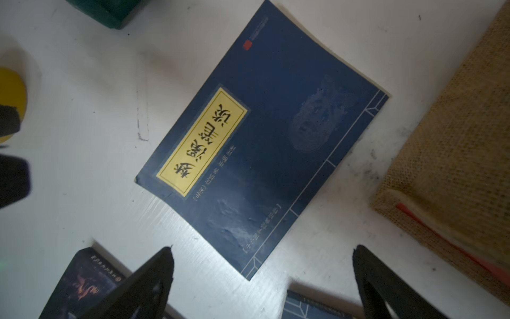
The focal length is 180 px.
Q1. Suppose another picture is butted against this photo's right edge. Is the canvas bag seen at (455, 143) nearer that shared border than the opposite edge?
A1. yes

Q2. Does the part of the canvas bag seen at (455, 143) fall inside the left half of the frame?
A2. no

